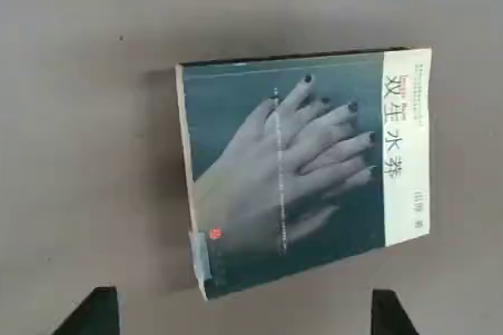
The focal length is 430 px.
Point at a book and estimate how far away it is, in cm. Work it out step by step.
Position in the image: (306, 146)
Edges: (303, 56), (318, 265)
Span in pixels = √((318 − 303)² + (265 − 56)²) = 210 px
True span ≈ 16.4 cm
Distance = focal length × true span / span in pixels = 430 × 16.4 / 210 = 33.6 cm
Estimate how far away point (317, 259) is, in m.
0.345
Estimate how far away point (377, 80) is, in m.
0.340
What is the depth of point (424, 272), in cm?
43.1
